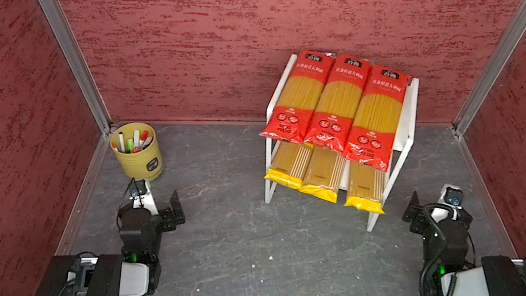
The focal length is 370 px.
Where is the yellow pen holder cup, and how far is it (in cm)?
(135, 147), 102.8 cm
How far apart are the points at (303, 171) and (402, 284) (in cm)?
36.8
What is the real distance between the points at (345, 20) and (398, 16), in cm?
13.5
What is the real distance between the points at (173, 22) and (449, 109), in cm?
90.6
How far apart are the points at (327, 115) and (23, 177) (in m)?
0.700
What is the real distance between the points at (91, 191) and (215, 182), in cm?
36.1
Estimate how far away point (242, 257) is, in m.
0.938
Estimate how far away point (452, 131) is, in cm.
125.2
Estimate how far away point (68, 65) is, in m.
1.054
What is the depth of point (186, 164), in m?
1.137
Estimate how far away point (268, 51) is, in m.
1.045
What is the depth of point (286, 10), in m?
0.948
